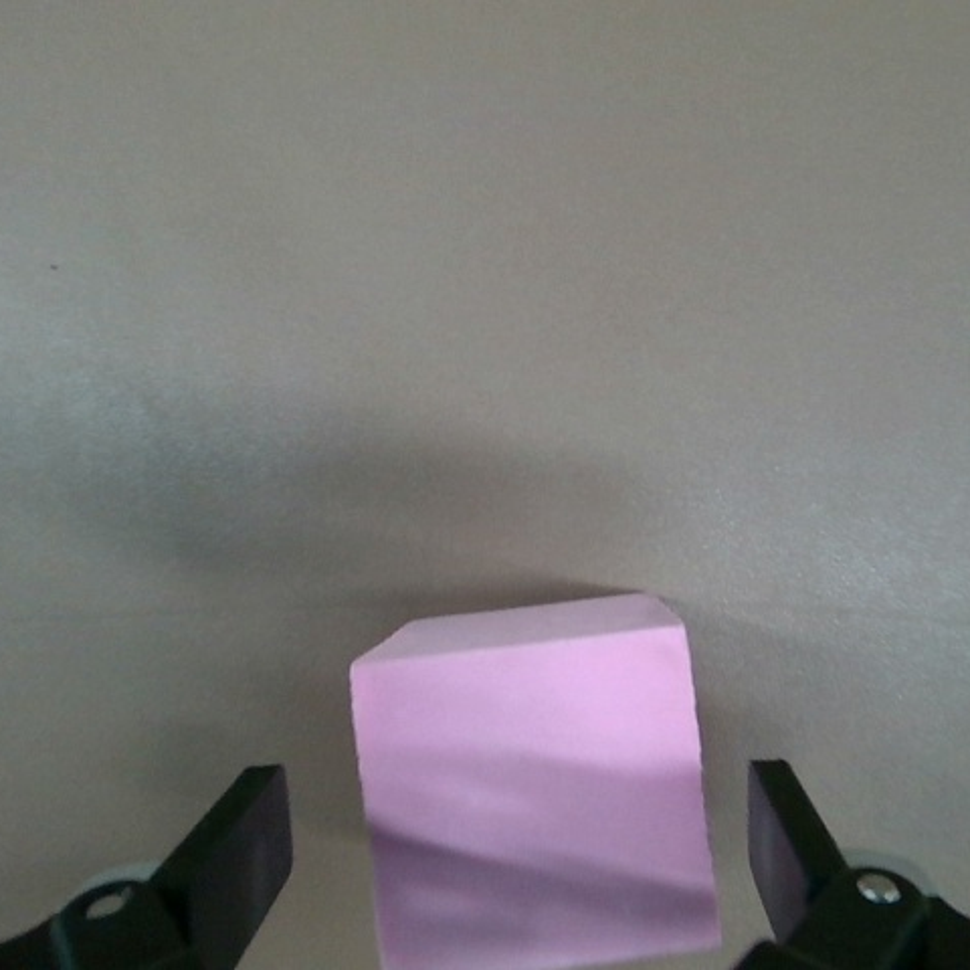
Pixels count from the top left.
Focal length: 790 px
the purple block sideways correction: 0.3 centimetres right
